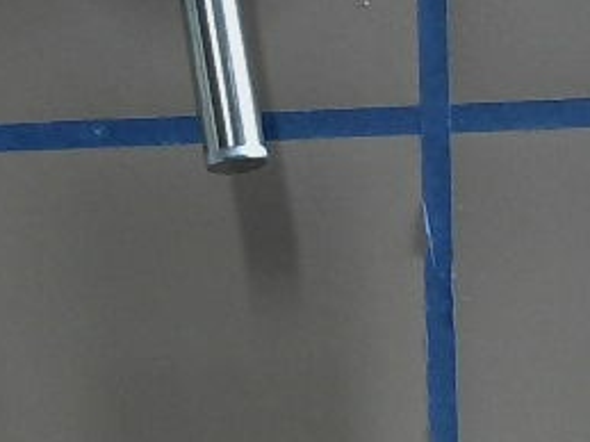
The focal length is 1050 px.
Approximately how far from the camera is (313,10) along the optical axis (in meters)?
0.367

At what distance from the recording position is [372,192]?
1.187 ft

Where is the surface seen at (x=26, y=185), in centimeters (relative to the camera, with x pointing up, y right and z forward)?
(1.2, -9.4, 38.3)

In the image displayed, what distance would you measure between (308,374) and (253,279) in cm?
3.8

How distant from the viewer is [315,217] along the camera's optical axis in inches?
14.37

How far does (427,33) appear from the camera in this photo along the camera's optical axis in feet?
1.181

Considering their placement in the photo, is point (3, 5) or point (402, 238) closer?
point (402, 238)

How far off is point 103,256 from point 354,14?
0.399 feet

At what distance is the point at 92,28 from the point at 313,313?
0.127m

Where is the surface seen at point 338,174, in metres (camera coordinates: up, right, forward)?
(0.016, 0.015, 0.364)

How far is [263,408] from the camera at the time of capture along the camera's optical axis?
1.201ft

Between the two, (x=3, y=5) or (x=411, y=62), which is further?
(x=3, y=5)

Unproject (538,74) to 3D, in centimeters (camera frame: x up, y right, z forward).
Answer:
(5.0, 8.3, 35.3)

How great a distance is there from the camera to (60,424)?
1.241 ft

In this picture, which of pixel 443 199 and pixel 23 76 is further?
pixel 23 76

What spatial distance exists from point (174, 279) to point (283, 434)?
0.066m

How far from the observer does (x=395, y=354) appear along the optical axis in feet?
1.177

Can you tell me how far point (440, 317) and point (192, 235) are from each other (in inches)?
3.58

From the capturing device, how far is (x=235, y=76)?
0.317 m

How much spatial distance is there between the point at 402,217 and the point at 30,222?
132 millimetres

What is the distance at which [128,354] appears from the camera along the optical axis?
1.230 ft
